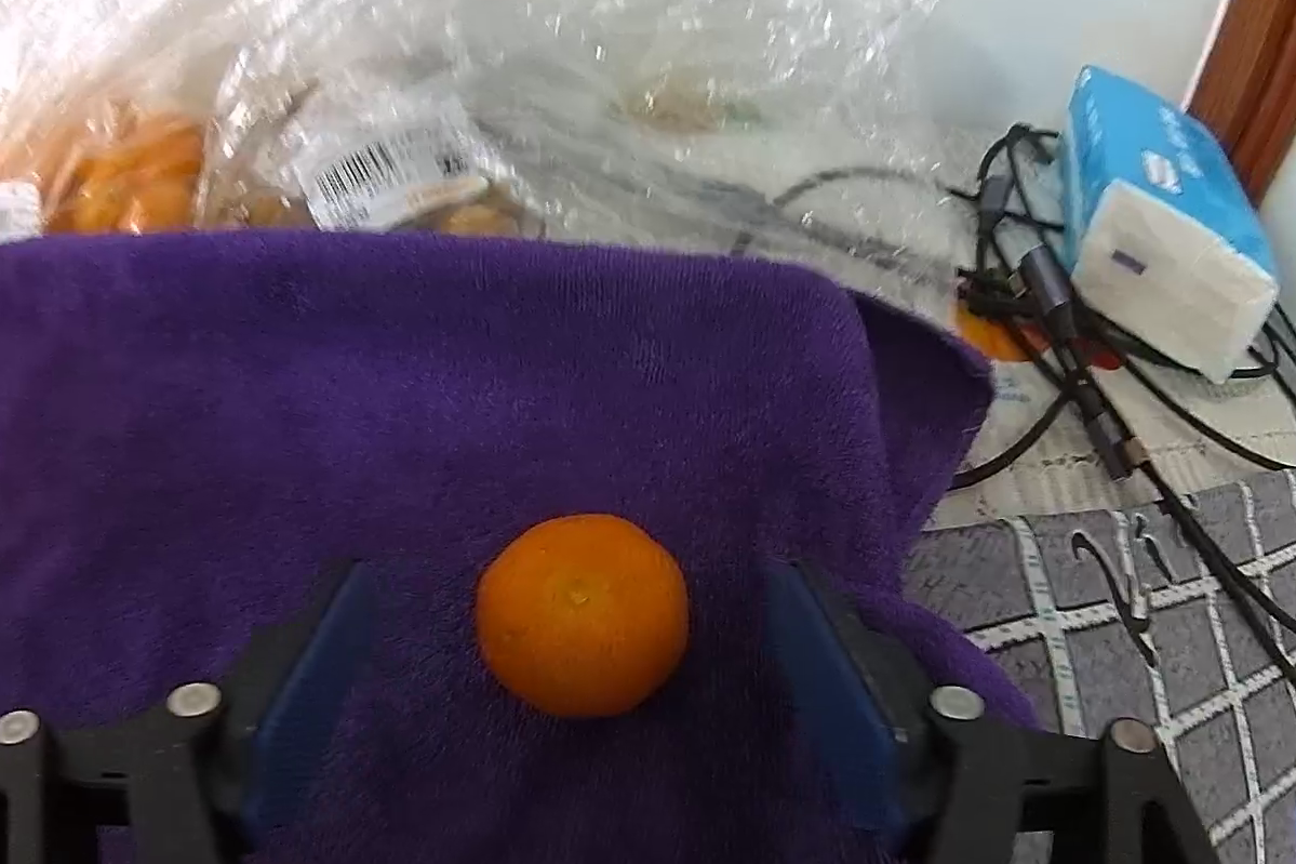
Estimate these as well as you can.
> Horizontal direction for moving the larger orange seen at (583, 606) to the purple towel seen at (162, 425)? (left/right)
left
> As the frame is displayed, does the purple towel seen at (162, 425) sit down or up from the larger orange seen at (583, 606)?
up
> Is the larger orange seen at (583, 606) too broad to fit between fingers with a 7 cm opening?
no
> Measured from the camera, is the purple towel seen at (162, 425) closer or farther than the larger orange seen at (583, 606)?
farther
